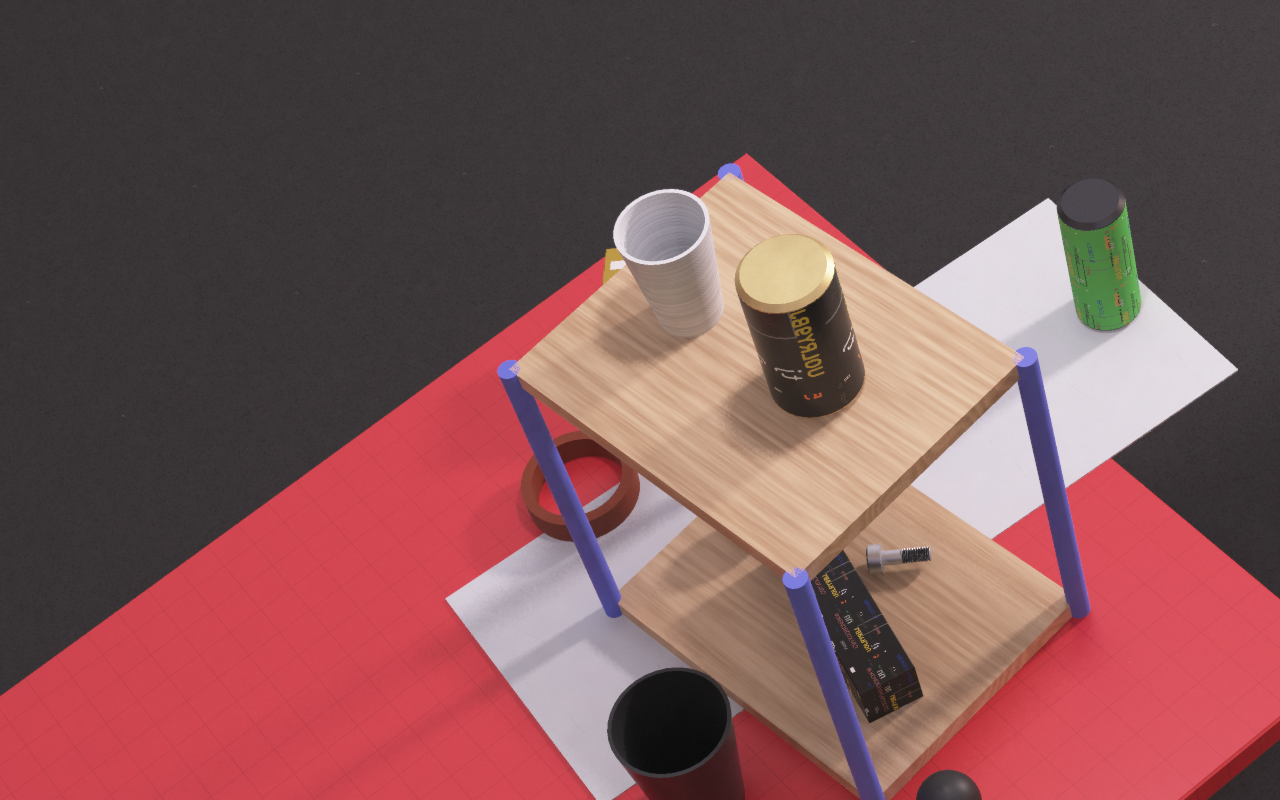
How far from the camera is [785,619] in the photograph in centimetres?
220.9

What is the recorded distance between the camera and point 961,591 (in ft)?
7.173

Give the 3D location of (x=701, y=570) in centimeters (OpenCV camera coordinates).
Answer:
(4.8, 13.3, 225.5)

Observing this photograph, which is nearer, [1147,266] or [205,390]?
[1147,266]

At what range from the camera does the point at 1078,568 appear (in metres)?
2.118

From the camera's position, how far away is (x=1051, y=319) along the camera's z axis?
2.343 meters

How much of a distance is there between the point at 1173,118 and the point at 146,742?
150.9 centimetres

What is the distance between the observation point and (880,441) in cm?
191.7

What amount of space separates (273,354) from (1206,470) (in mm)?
1099

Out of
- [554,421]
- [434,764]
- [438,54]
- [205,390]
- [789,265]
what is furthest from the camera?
[438,54]

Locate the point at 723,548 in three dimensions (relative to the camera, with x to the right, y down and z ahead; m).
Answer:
(0.066, 0.117, 2.263)

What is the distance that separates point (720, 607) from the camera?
2230mm

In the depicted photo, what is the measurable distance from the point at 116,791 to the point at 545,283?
1.189 meters

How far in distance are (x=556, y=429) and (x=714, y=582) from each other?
0.232m

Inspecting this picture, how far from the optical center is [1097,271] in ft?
7.414

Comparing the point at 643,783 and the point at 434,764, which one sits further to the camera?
the point at 434,764

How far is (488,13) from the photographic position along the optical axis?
3.642 metres

